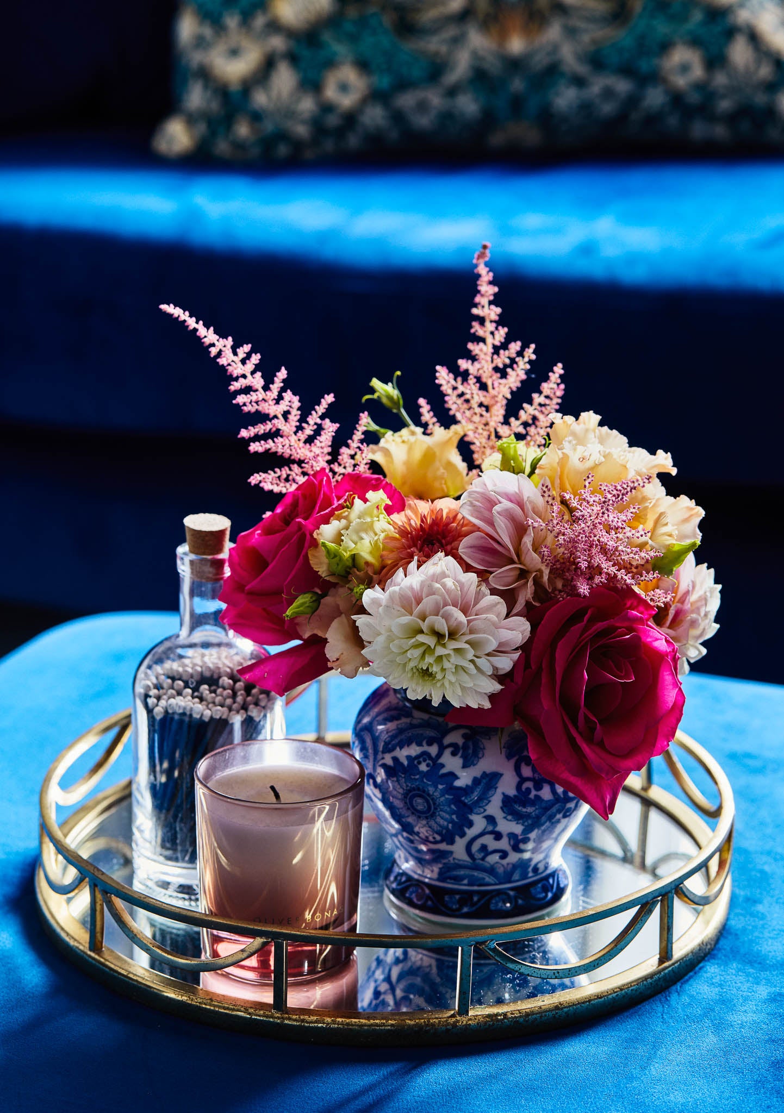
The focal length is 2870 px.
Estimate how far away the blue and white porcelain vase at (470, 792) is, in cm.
142.7
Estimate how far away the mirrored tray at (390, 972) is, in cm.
142.6
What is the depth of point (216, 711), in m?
1.48
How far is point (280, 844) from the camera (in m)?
1.39
